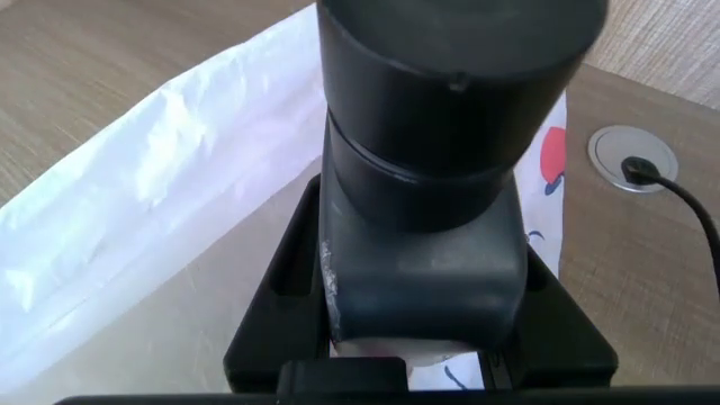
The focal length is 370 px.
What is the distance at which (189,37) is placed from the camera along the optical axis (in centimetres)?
37.1

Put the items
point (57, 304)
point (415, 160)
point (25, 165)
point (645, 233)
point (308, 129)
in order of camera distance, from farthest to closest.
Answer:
point (25, 165), point (645, 233), point (308, 129), point (57, 304), point (415, 160)

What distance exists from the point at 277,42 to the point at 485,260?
0.129m

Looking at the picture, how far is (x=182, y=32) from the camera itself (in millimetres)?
377

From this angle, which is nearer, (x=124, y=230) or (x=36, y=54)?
(x=124, y=230)

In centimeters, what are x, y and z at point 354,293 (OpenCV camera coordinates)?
(0.0, 1.7, 6.9)

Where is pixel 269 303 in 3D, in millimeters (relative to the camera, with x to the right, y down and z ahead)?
(-19, 22, 79)

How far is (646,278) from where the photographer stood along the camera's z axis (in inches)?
8.41

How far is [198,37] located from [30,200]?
31.0cm

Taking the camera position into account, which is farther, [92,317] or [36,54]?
[36,54]

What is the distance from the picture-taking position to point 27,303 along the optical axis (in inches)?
5.05

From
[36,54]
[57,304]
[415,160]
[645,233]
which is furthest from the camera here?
[36,54]

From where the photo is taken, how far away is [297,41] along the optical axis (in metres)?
0.158

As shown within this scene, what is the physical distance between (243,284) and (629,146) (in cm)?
28.1

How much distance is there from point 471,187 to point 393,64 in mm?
26

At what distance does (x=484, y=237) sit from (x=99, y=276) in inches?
5.90

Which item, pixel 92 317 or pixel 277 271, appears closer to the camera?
pixel 277 271

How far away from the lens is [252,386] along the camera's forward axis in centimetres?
6.8

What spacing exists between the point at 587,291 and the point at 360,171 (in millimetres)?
208

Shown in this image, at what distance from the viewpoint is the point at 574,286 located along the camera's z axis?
0.212 meters

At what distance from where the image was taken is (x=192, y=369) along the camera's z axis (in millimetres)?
190

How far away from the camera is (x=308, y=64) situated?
0.164 meters

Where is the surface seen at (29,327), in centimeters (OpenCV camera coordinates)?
(-12.0, 4.6, 13.3)
